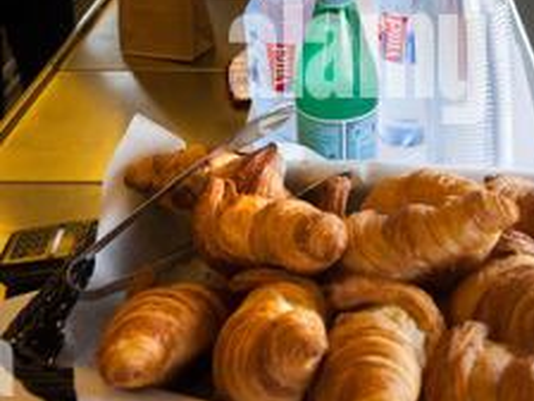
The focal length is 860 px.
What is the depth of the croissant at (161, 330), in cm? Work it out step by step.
Edges: (205, 285), (107, 384)
Actual span ≈ 9.5 cm
Span in the image = √((205 − 107)² + (384 − 285)²) = 139 px
Distance from the camera = focal length × actual span / span in the image = 860 × 9.5 / 139 = 58.8 cm
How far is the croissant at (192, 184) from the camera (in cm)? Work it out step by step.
Edges: (127, 187), (278, 160)
Actual span ≈ 13.7 cm
Span in the image = √((278 − 127)² + (187 − 160)²) = 153 px
Distance from the camera = focal length × actual span / span in the image = 860 × 13.7 / 153 = 77.0 cm
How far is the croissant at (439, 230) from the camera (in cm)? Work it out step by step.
Edges: (342, 255), (514, 224)
Actual span ≈ 12.6 cm
Span in the image = √((514 − 342)² + (255 − 224)²) = 175 px
Distance from the camera = focal length × actual span / span in the image = 860 × 12.6 / 175 = 61.9 cm
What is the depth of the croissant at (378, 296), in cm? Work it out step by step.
Edges: (329, 282), (443, 331)
Actual span ≈ 8.8 cm
Span in the image = √((443 − 329)² + (331 − 282)²) = 124 px
Distance from the camera = focal length × actual span / span in the image = 860 × 8.8 / 124 = 61.0 cm
